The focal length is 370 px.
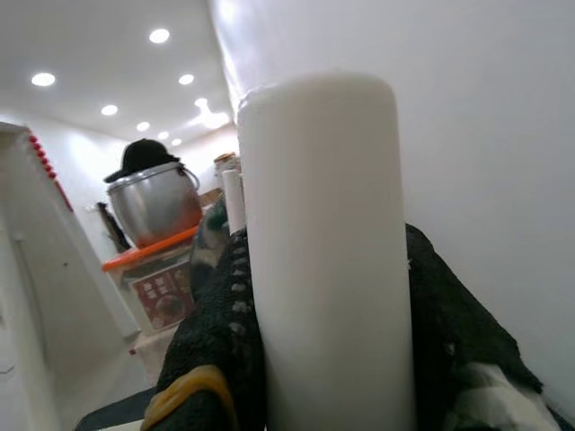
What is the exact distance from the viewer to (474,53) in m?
0.33

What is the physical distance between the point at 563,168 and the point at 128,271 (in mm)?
1120

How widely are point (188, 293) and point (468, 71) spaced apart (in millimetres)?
1009

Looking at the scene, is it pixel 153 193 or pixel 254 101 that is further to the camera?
pixel 153 193

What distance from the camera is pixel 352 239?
5.8 centimetres

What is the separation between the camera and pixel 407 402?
0.06 metres

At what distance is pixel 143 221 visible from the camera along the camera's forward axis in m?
1.14

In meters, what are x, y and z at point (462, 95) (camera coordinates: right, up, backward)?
(0.176, 0.115, -0.365)

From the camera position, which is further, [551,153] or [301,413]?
[551,153]

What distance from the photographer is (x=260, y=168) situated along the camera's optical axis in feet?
0.20

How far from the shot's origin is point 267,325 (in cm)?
6.3

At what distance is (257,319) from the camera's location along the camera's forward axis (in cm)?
6.5

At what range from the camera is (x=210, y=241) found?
3.789 ft

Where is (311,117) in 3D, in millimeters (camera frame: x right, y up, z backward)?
(4, 15, -57)

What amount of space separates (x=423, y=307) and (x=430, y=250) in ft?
0.05

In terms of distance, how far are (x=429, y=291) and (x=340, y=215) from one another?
0.02 meters

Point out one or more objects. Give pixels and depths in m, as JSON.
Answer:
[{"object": "pot", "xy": [158, 203], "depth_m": 1.142}]
